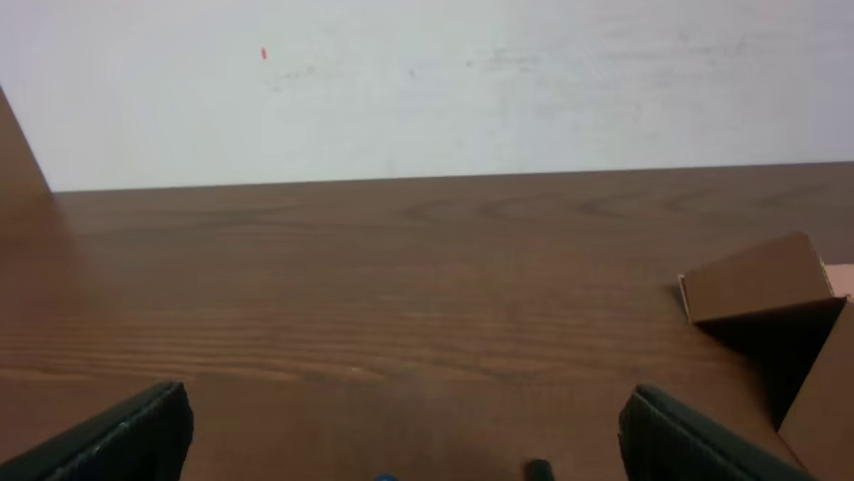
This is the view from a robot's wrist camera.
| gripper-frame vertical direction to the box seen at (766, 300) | down |
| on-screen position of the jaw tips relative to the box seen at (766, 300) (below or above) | below |
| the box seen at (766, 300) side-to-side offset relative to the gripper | right: 211 millimeters |
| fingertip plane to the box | 154 millimeters |
